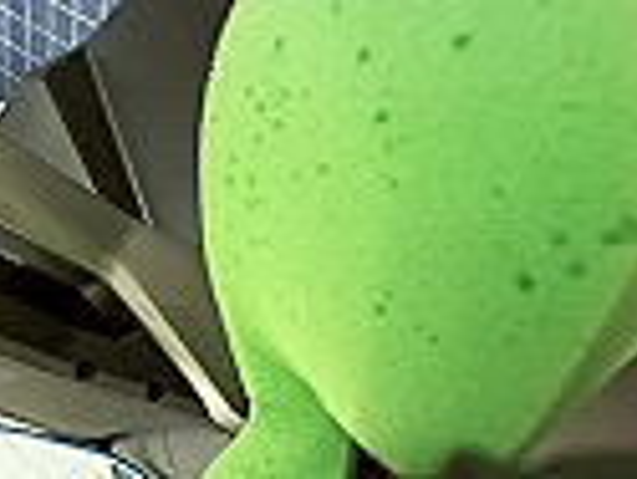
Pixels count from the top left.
Question: what depth is the point at (129,231) at
Use a full sentence.
Answer: The distance between the camera and the point at (129,231) comes out to 7.8 inches.

Question: Check whether the distance from the camera to the point at (28,175) is below 4 inches. (Y/N)
Answer: N.

Question: Which is closer to the camera if you compare the point at (63,78) and the point at (186,333)? Use a full sentence.
Answer: Comparing how far the point at (63,78) and the point at (186,333) are from the camera, the nearer is the point at (186,333).

